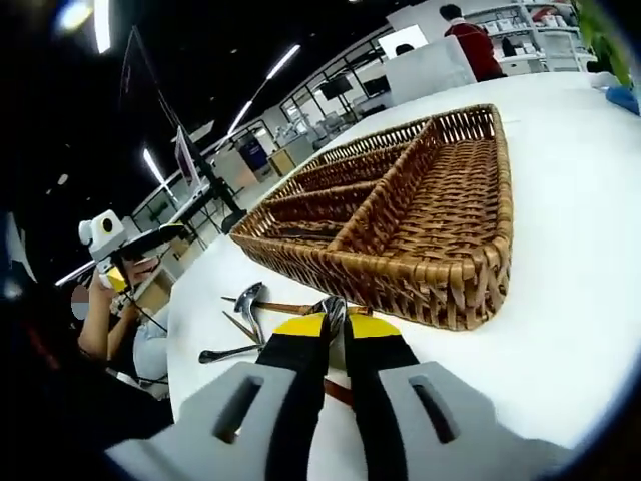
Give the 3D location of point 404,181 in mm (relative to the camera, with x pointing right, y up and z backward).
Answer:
(67, 40, -187)

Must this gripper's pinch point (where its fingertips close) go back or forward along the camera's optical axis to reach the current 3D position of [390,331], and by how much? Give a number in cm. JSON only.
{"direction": "back", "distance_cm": 4.0}

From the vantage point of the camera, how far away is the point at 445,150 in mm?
244

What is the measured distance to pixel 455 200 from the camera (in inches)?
6.56

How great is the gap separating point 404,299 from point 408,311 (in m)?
0.010

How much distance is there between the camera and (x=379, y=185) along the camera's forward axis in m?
0.165

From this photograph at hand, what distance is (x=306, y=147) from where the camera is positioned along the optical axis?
476.1cm

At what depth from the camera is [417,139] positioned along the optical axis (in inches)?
8.17

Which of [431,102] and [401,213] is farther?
[431,102]

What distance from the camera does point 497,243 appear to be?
6.2 centimetres

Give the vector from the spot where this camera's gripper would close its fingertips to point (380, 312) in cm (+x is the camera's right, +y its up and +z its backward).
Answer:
(2.1, -0.3, -0.3)

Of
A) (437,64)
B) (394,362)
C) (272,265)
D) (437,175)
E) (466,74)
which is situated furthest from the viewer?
(437,64)

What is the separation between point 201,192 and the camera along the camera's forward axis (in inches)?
23.68

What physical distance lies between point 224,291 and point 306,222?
0.164 meters

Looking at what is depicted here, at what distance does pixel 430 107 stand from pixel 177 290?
3.007 feet

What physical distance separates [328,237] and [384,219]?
0.085 meters

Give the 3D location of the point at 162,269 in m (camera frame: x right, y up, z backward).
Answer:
(-1.595, -0.416, -1.506)

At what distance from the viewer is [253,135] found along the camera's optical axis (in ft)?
17.943

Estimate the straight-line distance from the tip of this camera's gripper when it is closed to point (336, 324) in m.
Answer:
0.014

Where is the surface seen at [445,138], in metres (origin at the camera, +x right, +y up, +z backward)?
(0.161, 0.123, -0.254)

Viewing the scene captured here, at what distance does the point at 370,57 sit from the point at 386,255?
5.450 m

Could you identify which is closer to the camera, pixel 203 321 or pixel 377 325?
pixel 377 325

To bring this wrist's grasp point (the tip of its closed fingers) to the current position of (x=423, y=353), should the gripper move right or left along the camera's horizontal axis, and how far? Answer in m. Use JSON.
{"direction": "right", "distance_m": 0.038}

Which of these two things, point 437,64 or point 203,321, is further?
point 437,64

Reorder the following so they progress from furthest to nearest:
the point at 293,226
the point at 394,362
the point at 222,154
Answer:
1. the point at 222,154
2. the point at 293,226
3. the point at 394,362

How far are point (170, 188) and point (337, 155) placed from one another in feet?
19.612

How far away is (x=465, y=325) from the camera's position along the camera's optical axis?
87mm
